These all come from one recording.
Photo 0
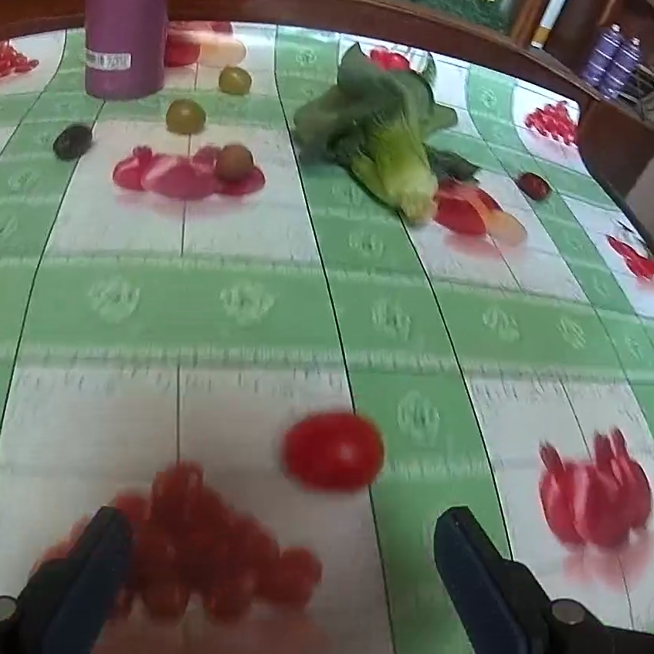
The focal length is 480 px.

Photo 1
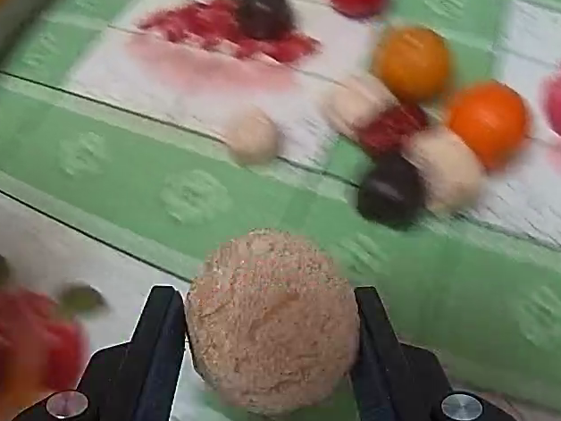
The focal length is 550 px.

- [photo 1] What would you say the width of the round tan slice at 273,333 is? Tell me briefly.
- Width-wise, the round tan slice at 273,333 comes in at 3.3 cm.
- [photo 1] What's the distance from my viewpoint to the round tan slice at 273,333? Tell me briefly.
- The camera is separated from the round tan slice at 273,333 by 9.8 cm.
